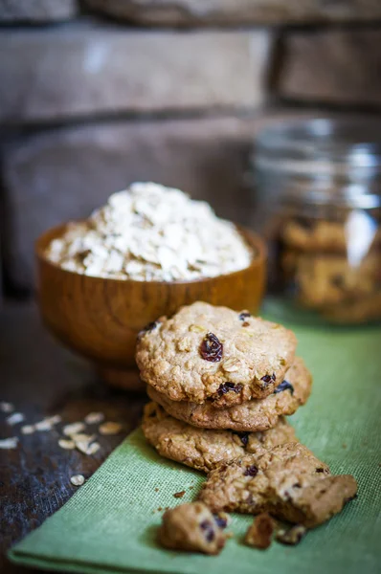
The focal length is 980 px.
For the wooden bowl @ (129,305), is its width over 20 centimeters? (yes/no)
No.
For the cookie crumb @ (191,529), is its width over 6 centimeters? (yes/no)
No.
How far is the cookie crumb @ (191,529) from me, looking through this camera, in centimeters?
Roughly 40 centimeters from the viewpoint.
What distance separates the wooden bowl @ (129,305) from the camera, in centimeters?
Maybe 49 centimeters.
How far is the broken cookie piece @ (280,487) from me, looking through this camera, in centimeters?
Depth: 42 centimeters.
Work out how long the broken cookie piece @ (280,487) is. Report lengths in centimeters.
I make the broken cookie piece @ (280,487) about 7 centimeters.
